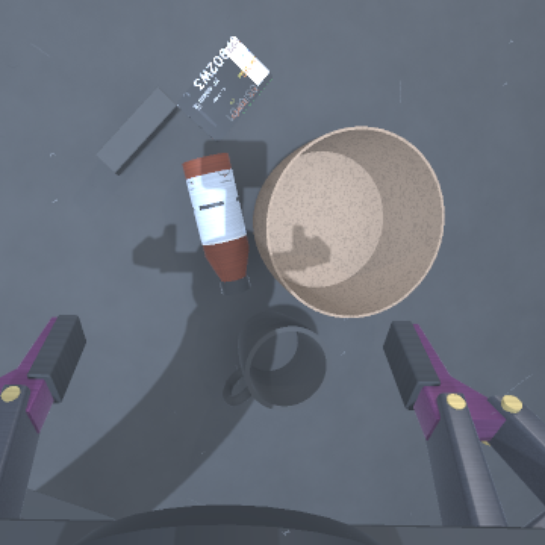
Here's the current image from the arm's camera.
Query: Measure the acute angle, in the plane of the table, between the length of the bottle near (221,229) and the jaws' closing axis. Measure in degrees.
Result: 76°
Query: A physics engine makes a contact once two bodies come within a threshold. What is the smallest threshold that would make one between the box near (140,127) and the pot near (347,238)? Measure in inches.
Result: 4.1 inches
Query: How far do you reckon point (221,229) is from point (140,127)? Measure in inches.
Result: 4.5 inches
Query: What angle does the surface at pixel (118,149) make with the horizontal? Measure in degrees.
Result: 0°
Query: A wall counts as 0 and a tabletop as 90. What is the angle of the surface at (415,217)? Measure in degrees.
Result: 4°
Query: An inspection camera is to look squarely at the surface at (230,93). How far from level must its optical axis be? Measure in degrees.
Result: 90°
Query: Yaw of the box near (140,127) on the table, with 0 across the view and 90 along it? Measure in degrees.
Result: 45°
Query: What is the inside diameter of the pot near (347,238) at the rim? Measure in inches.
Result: 6.3 inches
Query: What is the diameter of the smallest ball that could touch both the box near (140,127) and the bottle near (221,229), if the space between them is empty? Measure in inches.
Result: 1.4 inches
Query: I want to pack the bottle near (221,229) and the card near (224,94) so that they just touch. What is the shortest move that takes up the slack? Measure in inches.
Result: 0.6 inches
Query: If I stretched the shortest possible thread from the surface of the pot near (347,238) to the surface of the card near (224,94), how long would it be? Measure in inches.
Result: 2.3 inches
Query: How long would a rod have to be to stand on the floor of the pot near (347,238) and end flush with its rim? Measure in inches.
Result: 3.4 inches
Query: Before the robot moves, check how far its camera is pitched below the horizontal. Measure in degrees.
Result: 72°
